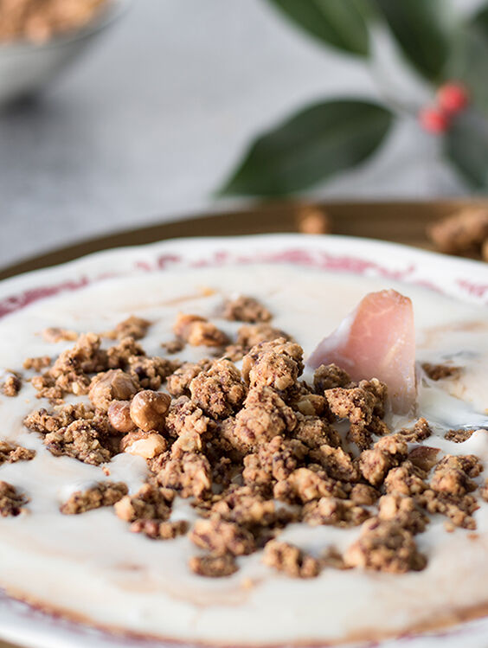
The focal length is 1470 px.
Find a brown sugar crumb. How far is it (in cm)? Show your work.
Position in the image: (385, 548)
Opposite edges: (353, 543), (424, 556)
Apparent size = sqrt((424 - 353)^2 + (556 - 543)^2) = 72 px
Actual size ≈ 1.7 cm
Depth = focal length * actual size / apparent size = 1470 * 1.7 / 72 = 34.7 cm
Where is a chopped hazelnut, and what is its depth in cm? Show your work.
Position in the image: (111, 388)
Opposite edges: (88, 396), (133, 380)
Apparent size = sqrt((133 - 88)^2 + (396 - 380)^2) = 48 px
Actual size ≈ 1.3 cm
Depth = focal length * actual size / apparent size = 1470 * 1.3 / 48 = 39.8 cm
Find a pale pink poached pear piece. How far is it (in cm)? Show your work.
Position in the image: (376, 346)
Opposite edges: (357, 305), (408, 412)
Apparent size = sqrt((408 - 357)^2 + (412 - 305)^2) = 119 px
Actual size ≈ 3.2 cm
Depth = focal length * actual size / apparent size = 1470 * 3.2 / 119 = 39.5 cm
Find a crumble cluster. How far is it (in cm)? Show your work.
Position in the image: (249, 446)
Opposite edges: (35, 384), (474, 509)
Apparent size = sqrt((474 - 35)^2 + (509 - 384)^2) = 456 px
Actual size ≈ 11.4 cm
Depth = focal length * actual size / apparent size = 1470 * 11.4 / 456 = 36.8 cm
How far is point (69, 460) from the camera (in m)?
0.372
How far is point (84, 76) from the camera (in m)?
0.772
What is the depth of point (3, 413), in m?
0.392
